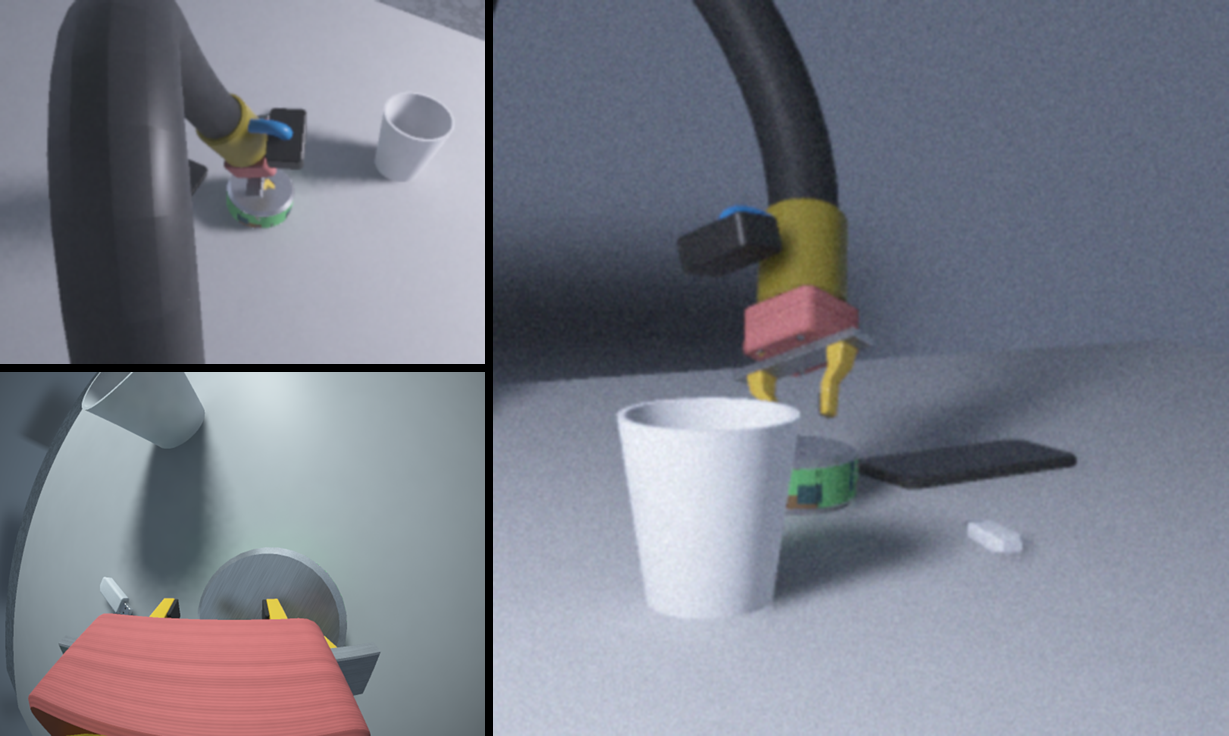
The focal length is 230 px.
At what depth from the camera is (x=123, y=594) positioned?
195 millimetres

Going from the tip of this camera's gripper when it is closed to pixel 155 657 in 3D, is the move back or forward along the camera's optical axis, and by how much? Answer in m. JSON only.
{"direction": "back", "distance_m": 0.068}

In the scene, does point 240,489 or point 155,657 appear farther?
point 240,489

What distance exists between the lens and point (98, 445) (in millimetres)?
274

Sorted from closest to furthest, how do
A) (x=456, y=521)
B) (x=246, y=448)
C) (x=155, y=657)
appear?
(x=155, y=657) < (x=456, y=521) < (x=246, y=448)

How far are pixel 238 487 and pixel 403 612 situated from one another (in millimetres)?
147

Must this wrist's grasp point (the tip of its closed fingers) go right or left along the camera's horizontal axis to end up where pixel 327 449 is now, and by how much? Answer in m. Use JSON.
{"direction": "right", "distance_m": 0.074}

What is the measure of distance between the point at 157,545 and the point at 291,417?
0.159 metres

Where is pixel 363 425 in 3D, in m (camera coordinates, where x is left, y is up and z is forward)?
(-0.094, 0.100, 0.142)

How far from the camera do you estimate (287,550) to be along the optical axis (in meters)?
0.119

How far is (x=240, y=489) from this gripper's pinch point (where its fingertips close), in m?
0.101

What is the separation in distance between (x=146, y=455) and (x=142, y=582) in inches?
5.39

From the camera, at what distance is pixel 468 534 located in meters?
0.104

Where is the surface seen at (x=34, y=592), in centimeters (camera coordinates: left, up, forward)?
(39.1, -7.2, 30.2)

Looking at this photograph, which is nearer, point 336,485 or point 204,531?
point 336,485

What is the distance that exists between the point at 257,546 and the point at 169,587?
81 millimetres

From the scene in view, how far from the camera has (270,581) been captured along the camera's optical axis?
116 mm

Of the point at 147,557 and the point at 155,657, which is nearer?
the point at 155,657

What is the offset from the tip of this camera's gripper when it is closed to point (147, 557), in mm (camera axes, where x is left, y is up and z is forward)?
(75, 22, 91)

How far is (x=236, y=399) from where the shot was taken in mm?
190

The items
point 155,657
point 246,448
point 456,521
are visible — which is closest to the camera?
point 155,657

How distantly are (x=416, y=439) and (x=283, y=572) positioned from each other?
0.149m

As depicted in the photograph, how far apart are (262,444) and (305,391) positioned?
0.231 feet

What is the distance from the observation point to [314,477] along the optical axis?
151mm

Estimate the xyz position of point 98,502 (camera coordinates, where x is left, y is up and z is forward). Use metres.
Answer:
(0.179, 0.065, 0.242)

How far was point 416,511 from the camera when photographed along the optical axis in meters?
0.122

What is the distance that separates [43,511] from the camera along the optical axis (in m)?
0.329
